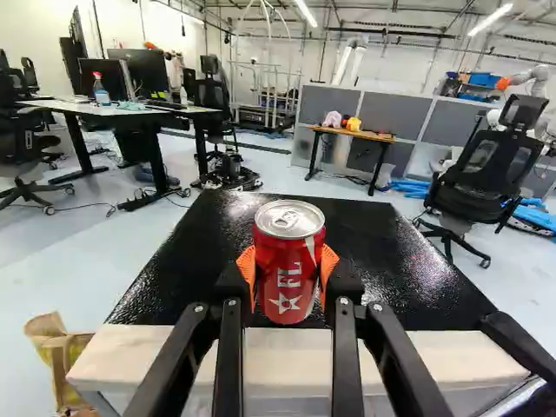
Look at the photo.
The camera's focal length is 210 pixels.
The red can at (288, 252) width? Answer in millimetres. 52 mm
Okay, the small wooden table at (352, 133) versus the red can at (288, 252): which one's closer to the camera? The red can
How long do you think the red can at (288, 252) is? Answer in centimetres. 11.7 cm
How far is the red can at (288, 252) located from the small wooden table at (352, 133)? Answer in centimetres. 256.9 cm
